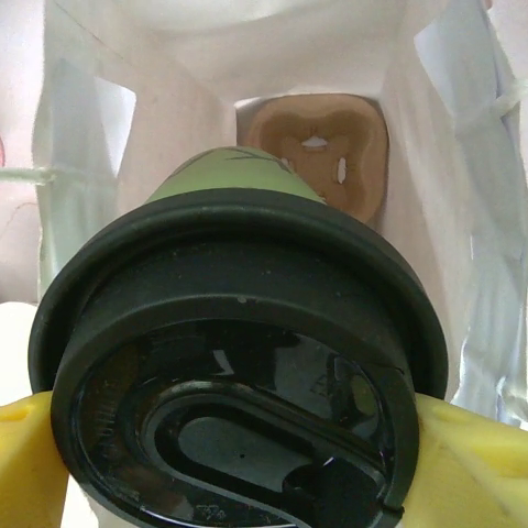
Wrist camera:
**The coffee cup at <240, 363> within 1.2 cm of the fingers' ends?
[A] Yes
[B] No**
B

